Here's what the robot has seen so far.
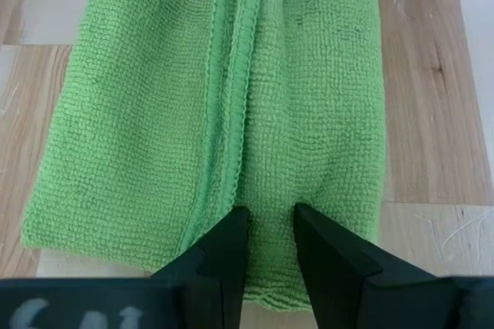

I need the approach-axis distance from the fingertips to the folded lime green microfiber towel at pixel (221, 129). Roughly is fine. 10 mm
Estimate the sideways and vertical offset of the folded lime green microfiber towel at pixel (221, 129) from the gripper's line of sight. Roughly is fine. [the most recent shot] left 17 mm; up 32 mm
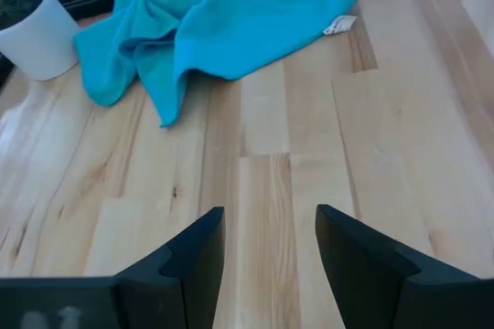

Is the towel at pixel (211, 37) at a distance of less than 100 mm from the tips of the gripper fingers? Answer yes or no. no
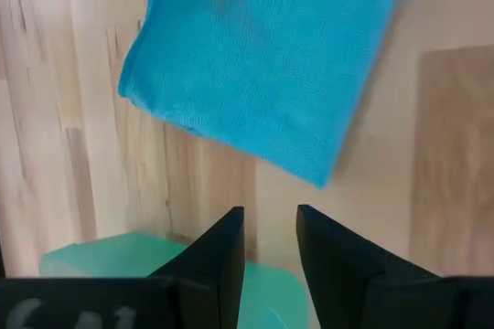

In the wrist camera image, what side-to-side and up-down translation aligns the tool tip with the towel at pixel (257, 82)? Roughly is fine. left 1 mm; up 43 mm
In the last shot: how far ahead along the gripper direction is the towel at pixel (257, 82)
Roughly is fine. 83 mm
